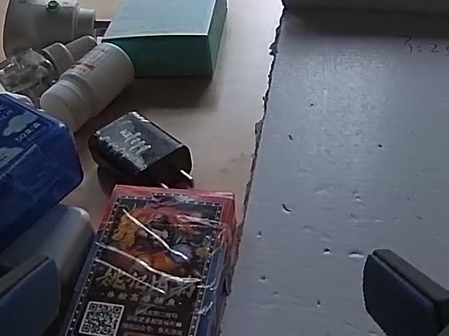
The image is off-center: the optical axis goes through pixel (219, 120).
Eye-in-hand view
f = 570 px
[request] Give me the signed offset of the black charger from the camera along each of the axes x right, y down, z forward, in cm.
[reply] -3.7, 1.4, 28.4
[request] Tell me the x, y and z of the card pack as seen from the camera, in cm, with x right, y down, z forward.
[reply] -2.4, 6.5, 22.4
